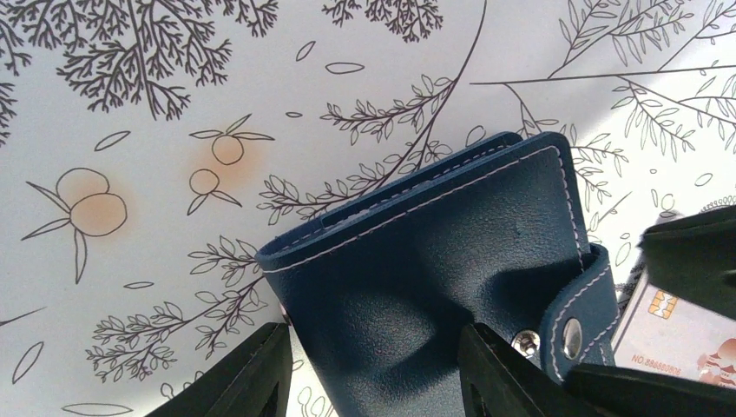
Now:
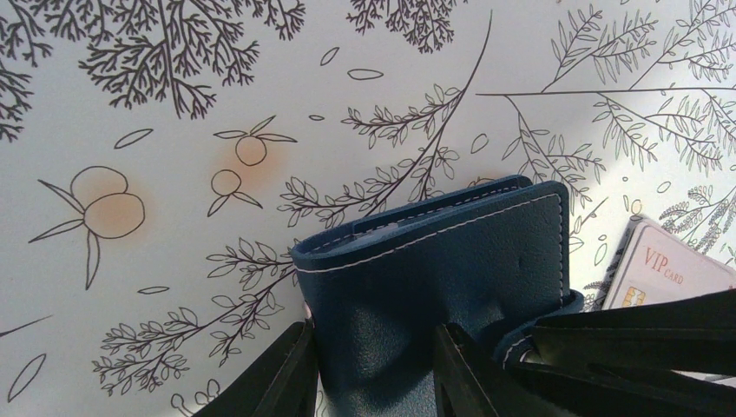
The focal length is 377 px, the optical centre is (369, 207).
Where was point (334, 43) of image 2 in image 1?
[310, 36]
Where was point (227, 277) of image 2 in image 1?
[210, 274]
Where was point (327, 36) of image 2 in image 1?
[302, 30]
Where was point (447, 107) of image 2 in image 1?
[437, 98]
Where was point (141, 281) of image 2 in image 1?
[126, 276]
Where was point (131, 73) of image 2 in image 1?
[106, 77]
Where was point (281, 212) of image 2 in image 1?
[261, 210]
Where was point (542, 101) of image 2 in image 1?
[548, 88]
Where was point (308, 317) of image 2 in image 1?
[284, 315]
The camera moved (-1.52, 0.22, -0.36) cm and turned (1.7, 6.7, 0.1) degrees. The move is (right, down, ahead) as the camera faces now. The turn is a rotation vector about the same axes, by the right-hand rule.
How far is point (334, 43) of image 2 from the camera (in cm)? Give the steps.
Same point in image 1: (310, 36)
Lens distortion: small
With the camera's turn undone = (310, 36) rotated by (-1.7, -6.7, -0.1) degrees = (265, 45)
Disparity in x = 265 − 334 = -69 px
Pixels from centre = 265 − 369 = -104 px
Depth = (focal length × move right − pixels from centre × move ahead) / disparity = (377 × (-1.52) − (-104) × (-0.36)) / (-69) = (-573.04 − 37.44) / (-69) = -610.48 / (-69) = 8.8 cm
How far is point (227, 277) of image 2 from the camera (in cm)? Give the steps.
Same point in image 1: (210, 274)
Lens distortion: small
With the camera's turn undone = (210, 274) rotated by (-1.7, -6.7, -0.1) degrees = (154, 290)
Disparity in x = 154 − 227 = -73 px
Pixels from centre = 154 − 369 = -215 px
Depth = (focal length × move right − pixels from centre × move ahead) / disparity = (377 × (-1.52) − (-215) × (-0.36)) / (-73) = (-573.04 − 77.4) / (-73) = -650.44 / (-73) = 8.9 cm
